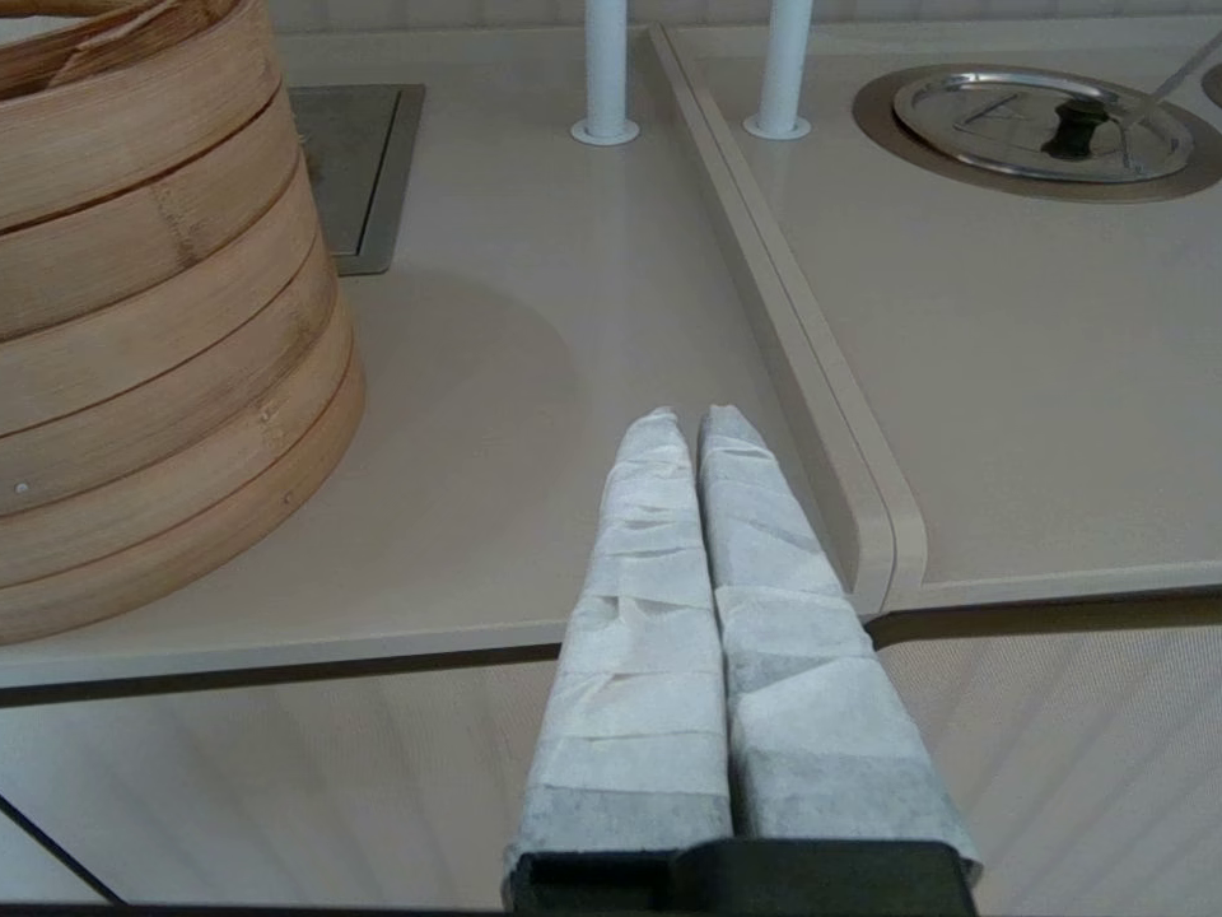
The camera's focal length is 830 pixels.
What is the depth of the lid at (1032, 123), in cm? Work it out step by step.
Real span: about 23.2 cm
Opposite edges: (893, 103), (1193, 146)
Span in pixels = sqrt((1193 - 893)^2 + (146 - 103)^2) = 303 px
Depth = focal length * real span / span in pixels = 830 * 23.2 / 303 = 63.6 cm
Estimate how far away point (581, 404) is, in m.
0.431
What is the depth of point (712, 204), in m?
0.561
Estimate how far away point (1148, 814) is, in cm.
46.5
